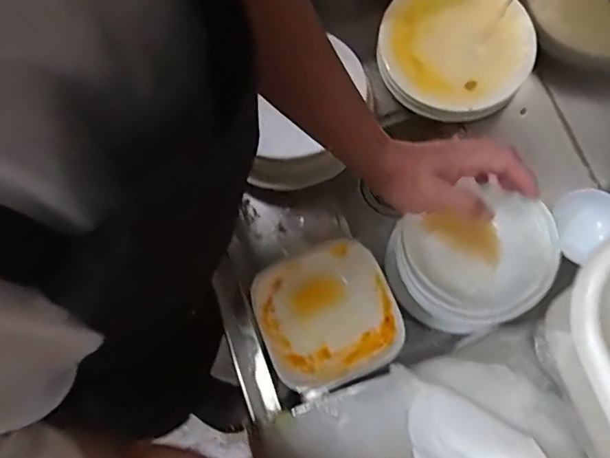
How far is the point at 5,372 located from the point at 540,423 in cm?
51.8

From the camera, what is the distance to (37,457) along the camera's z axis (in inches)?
10.08

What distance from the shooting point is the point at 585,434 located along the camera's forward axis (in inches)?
20.95

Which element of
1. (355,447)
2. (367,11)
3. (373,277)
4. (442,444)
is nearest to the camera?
(442,444)

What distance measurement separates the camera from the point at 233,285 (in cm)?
58.9

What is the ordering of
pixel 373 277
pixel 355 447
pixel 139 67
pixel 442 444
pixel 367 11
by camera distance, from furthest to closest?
pixel 367 11
pixel 373 277
pixel 355 447
pixel 442 444
pixel 139 67

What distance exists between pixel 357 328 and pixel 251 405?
148 mm

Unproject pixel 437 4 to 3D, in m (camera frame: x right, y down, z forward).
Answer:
(0.210, -0.355, 0.837)

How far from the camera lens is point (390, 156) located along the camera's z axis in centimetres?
49.4

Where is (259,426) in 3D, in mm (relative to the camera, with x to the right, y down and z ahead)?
(-47, 203, 543)

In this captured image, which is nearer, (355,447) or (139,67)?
(139,67)

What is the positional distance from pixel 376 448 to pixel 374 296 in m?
0.162

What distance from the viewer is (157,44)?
27.3 centimetres

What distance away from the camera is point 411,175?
0.488 metres

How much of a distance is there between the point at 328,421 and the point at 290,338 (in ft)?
0.344

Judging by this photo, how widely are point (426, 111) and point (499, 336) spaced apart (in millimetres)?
392

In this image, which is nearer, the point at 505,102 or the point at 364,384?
the point at 364,384

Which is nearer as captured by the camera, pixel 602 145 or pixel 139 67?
pixel 139 67

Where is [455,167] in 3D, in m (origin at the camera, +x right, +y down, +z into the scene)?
(0.140, -0.057, 0.492)

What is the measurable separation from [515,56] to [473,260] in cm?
34.4

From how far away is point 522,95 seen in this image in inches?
33.98

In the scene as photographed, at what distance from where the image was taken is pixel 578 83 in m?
0.810

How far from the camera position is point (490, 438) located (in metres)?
0.515
